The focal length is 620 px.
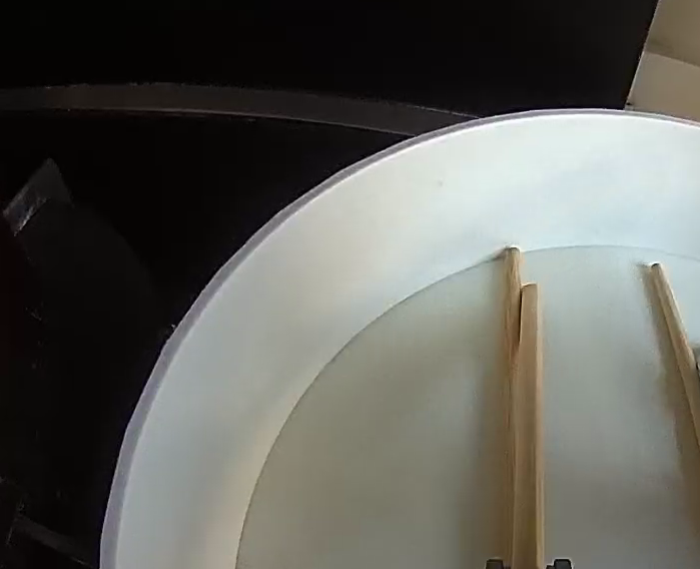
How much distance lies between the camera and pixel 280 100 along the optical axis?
0.330 metres

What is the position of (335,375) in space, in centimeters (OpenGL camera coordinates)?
(-0.4, -2.8, -18.9)

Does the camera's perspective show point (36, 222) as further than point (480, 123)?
Yes

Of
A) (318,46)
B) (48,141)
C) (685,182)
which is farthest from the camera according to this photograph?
(48,141)

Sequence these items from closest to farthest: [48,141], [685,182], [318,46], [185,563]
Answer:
[185,563]
[685,182]
[318,46]
[48,141]

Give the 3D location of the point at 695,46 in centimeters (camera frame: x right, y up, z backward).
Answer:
(18.1, 14.7, -29.4)

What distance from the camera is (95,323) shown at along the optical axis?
18.9 centimetres

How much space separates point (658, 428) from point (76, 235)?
217mm

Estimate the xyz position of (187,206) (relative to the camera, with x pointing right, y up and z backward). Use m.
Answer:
(-0.079, 0.039, -0.289)

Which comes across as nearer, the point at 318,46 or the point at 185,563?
the point at 185,563

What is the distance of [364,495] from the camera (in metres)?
0.164

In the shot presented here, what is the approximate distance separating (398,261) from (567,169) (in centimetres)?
6.3

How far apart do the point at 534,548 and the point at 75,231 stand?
0.642 ft

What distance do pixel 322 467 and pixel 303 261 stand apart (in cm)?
5.7

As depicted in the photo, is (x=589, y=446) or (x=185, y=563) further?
(x=589, y=446)

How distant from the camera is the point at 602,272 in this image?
0.678 feet

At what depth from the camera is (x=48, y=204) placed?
231 mm

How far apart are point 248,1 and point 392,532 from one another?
26.2 centimetres

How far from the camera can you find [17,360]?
13.7 centimetres

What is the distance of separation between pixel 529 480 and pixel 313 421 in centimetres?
6.6

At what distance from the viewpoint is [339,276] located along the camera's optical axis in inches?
7.12

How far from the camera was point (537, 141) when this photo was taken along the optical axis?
0.607 ft

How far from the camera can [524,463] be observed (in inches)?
6.16
